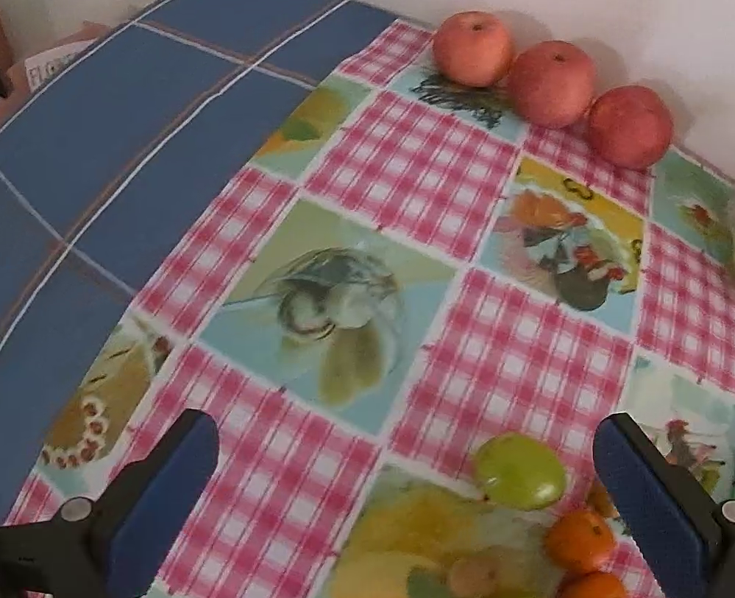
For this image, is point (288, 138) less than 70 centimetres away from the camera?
Yes.
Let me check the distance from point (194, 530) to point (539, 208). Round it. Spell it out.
Thirty centimetres.
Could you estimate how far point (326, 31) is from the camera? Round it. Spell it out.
Thirty-nine centimetres.
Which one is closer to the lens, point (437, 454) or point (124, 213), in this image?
Point (437, 454).
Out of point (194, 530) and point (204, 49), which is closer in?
Point (194, 530).
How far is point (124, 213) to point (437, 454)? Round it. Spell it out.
Twenty-six centimetres.
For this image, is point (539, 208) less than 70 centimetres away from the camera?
Yes.
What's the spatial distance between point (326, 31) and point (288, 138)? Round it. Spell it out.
Seventeen centimetres.
